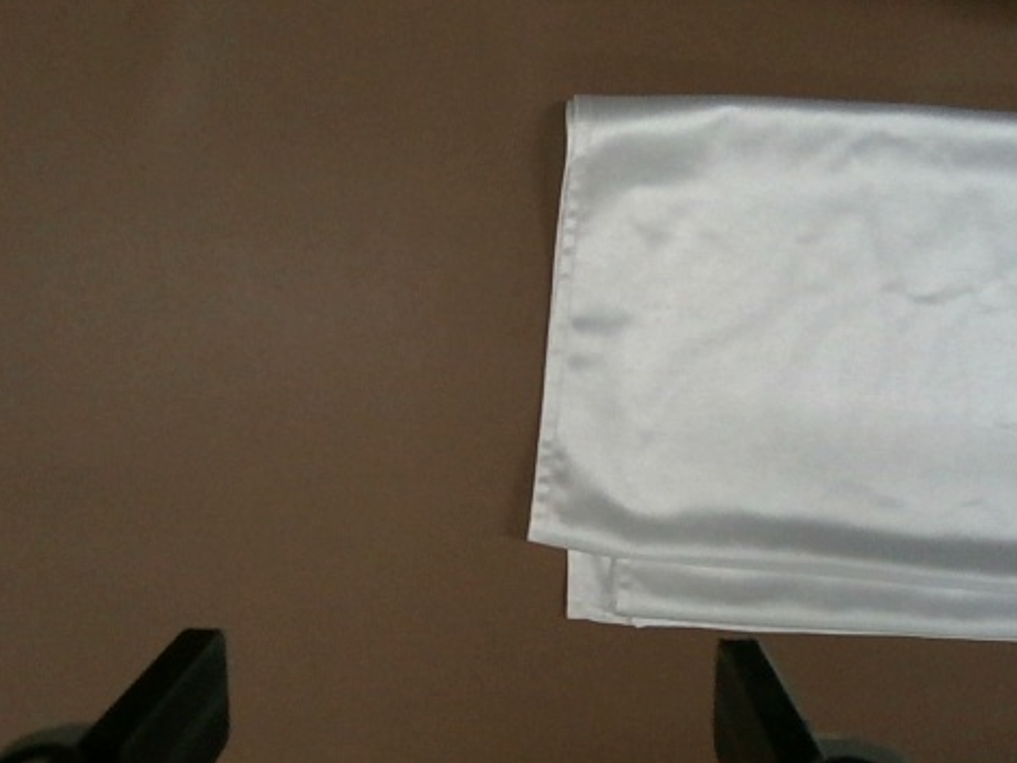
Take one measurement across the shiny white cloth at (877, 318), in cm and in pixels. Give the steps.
Actual size ≈ 35.4 cm
Edge pixels: (865, 631), (886, 109)
Size in the image = √((886 − 865)² + (631 − 109)²) = 522 px
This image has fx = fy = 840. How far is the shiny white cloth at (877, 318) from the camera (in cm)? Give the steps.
Depth = focal length × actual size ÷ size in the image = 840 × 35.4 ÷ 522 = 57.0 cm
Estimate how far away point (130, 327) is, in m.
0.58
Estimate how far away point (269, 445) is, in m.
0.58
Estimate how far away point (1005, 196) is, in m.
0.56
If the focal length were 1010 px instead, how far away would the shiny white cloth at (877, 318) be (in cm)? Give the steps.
Depth = focal length × actual size ÷ size in the image = 1010 × 35.4 ÷ 522 = 68.5 cm
